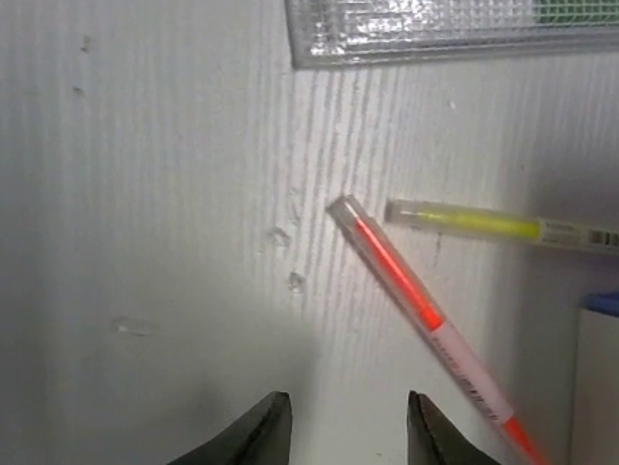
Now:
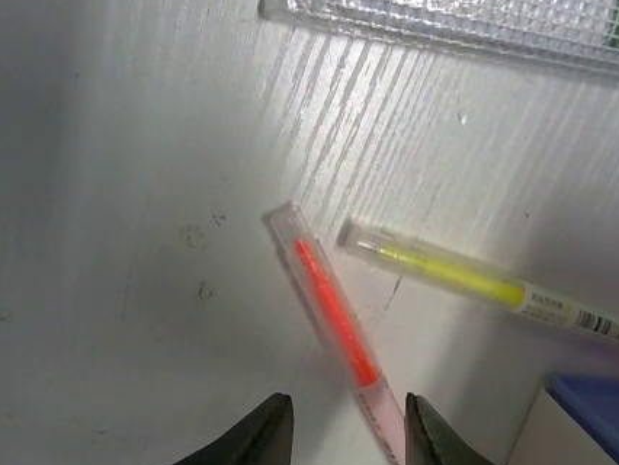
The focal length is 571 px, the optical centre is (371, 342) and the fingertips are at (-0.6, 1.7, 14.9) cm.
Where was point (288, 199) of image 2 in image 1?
[341, 192]
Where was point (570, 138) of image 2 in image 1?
[535, 101]
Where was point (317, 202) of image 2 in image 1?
[362, 191]
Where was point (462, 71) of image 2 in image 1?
[441, 71]
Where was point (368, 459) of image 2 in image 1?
[450, 398]
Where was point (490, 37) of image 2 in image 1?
[454, 38]
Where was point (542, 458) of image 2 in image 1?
[606, 362]
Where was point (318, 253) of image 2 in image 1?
[374, 227]
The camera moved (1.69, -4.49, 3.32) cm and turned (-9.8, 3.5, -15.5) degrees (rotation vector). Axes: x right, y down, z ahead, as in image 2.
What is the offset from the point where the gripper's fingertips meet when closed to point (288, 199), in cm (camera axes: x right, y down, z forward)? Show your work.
Match in image 1: (341, 192)
Lens distortion: small
Corrected for the turn = (341, 192) rotated by (9.8, -3.5, 15.5) degrees = (361, 74)
Shift in y = 74 - 199 = -125 px
Pixels from centre = 74 - 342 = -268 px
Depth = (focal length · move down - pixels from centre · move ahead) / shift = (571 · (-4.49) - (-268) · 3.32) / (-125) = (-2563.79 - (-889.76)) / (-125) = -1674.03 / (-125) = 13.4 cm
Right of the camera = (x - centre x) · depth / focal length = (288 - 371) · 13.4 / 571 = -1.9 cm
Down from the camera = (y - centre y) · depth / focal length = (199 - 342) · 13.4 / 571 = -3.4 cm
From the fingertips = (right, down, depth) - fingertips = (-1.9, -3.4, 13.4) - (-0.6, 1.7, 14.9) = (-1.3, -5.1, -1.5) cm
Between the fingers? no
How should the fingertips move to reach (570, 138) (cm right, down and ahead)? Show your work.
Match in image 1: (535, 101)
Lens distortion: small
Corrected for the turn = (535, 101) rotated by (9.8, -3.5, 15.5) degrees = (586, 37)
Shift in y = 37 - 138 = -101 px
Pixels from centre = 37 - 342 = -305 px
Depth = (focal length · move down - pixels from centre · move ahead) / shift = (571 · (-4.49) - (-305) · 3.32) / (-101) = (-2563.79 - (-1012.6)) / (-101) = -1551.19 / (-101) = 15.4 cm
Right of the camera = (x - centre x) · depth / focal length = (570 - 371) · 15.4 / 571 = 5.4 cm
Down from the camera = (y - centre y) · depth / focal length = (138 - 342) · 15.4 / 571 = -5.5 cm
From the fingertips = (right, down, depth) - fingertips = (5.4, -5.5, 15.4) - (-0.6, 1.7, 14.9) = (6.0, -7.2, 0.5) cm
Between the fingers? no
